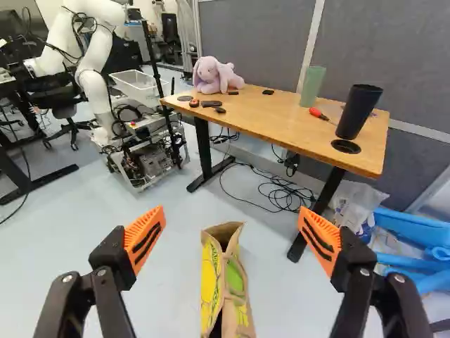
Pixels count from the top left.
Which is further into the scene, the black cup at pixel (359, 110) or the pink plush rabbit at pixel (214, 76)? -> pink plush rabbit
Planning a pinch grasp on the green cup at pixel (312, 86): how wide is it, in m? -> 0.082
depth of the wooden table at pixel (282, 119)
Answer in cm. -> 73.0
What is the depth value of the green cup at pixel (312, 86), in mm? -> 784
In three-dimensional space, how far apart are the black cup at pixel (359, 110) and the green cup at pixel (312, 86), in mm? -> 326
